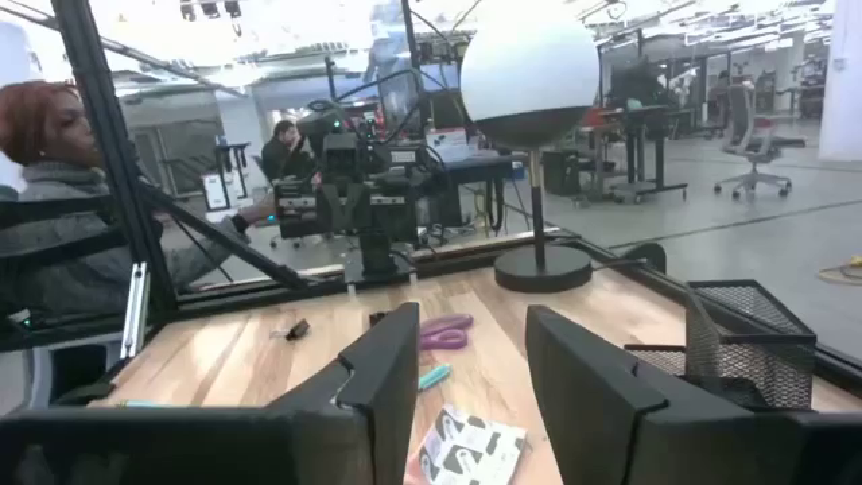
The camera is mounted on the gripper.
How much should the hand move in the plane at right angles to the fingers to point right at the teal pen seen at (x=438, y=375)? Reply in plain English.
Needs 6 mm left and 234 mm down to point at the teal pen seen at (x=438, y=375).

The teal pen seen at (x=438, y=375): still ahead of the fingertips after they advance 400 mm in the direction they face?
No

